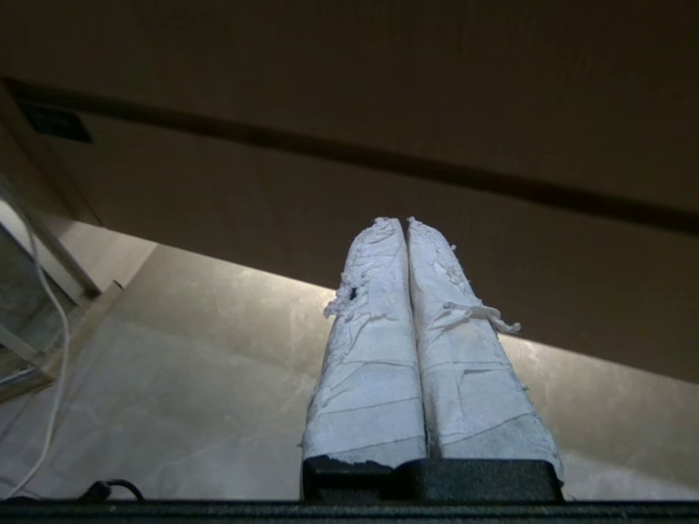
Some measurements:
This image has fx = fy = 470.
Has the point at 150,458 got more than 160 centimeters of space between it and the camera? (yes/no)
No

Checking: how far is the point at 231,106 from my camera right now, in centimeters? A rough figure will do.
50 centimeters

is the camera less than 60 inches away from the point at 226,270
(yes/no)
Yes

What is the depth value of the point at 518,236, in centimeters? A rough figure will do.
50 centimeters

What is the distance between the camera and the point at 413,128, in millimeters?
448 millimeters

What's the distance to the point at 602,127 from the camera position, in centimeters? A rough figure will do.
39 centimeters

